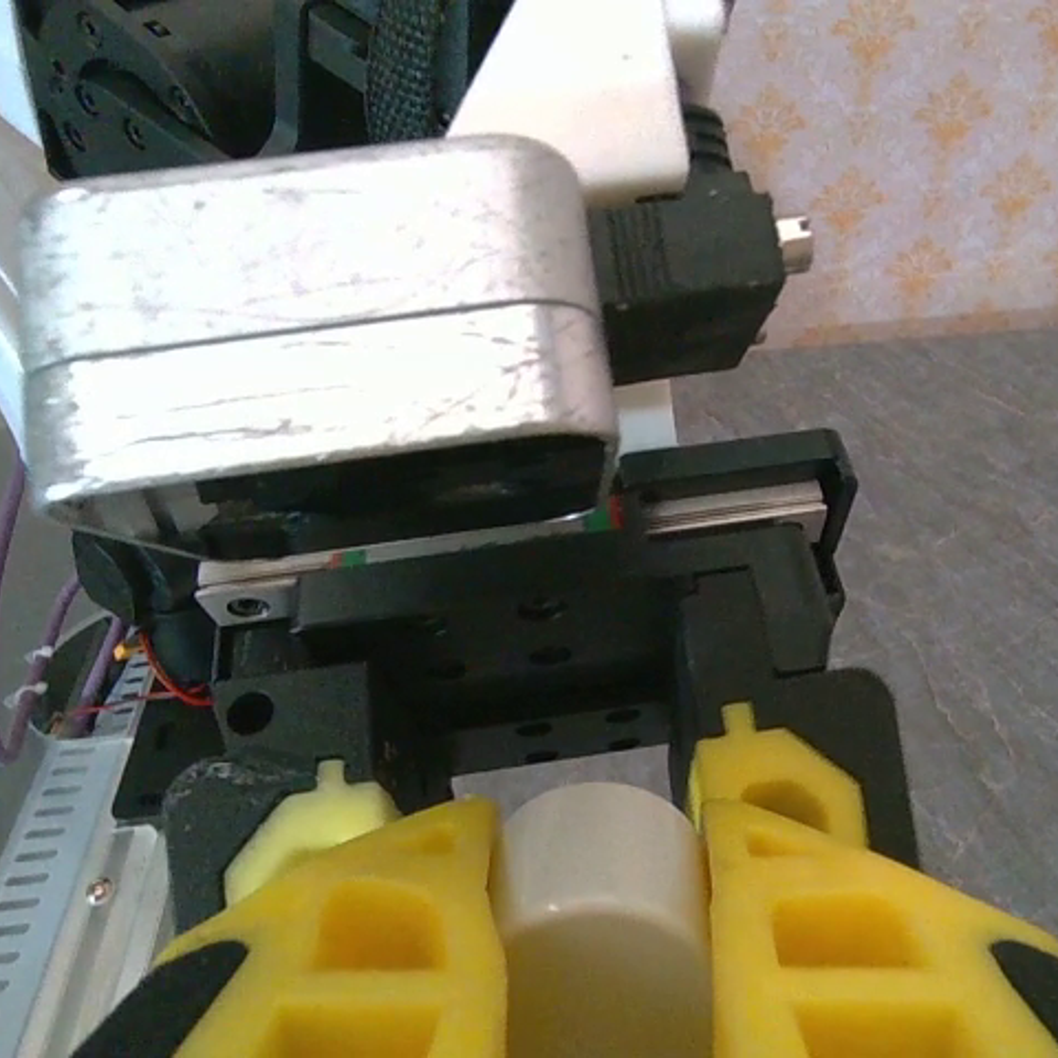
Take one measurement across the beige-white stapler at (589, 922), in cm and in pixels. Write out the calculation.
Real span ≈ 1.7 cm
Opposite edges: (502, 927), (707, 916)
Apparent span = sqrt((707 - 502)^2 + (927 - 916)^2) = 205 px
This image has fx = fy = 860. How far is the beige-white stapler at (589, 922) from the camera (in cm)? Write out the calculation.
Distance = focal length * real span / apparent span = 860 * 1.7 / 205 = 7.1 cm
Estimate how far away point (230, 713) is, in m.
0.114
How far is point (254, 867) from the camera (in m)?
0.104
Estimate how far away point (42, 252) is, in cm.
6.6
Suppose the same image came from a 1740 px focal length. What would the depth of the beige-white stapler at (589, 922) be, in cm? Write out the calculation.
Distance = focal length * real span / apparent span = 1740 * 1.7 / 205 = 14.4 cm
